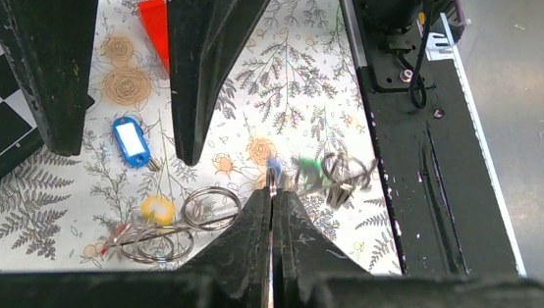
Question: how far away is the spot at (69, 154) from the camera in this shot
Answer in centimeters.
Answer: About 14.8 cm

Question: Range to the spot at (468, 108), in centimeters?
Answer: About 46.3 cm

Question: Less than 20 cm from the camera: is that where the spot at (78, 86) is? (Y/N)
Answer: Y

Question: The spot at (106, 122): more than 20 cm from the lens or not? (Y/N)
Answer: Y

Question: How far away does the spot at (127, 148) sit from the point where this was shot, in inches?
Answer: About 14.7 in

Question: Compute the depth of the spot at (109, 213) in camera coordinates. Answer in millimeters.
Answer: About 362 mm

